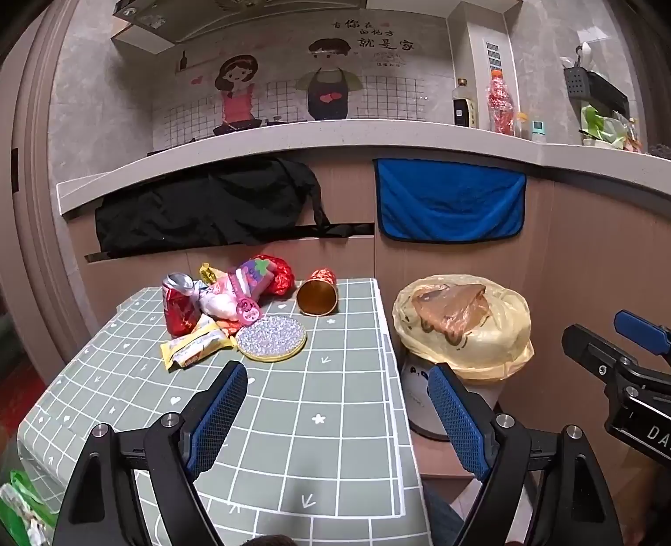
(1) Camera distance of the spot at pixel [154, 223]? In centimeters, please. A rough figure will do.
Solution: Its depth is about 53 centimeters.
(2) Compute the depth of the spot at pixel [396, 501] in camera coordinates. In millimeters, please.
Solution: Maybe 166 millimeters.
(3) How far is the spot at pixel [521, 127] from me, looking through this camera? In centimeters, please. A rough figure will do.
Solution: Its depth is about 62 centimeters.
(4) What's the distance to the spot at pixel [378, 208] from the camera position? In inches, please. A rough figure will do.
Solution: That's 21 inches.
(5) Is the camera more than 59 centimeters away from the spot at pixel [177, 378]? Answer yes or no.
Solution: no
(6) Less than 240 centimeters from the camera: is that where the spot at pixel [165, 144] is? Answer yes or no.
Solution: yes
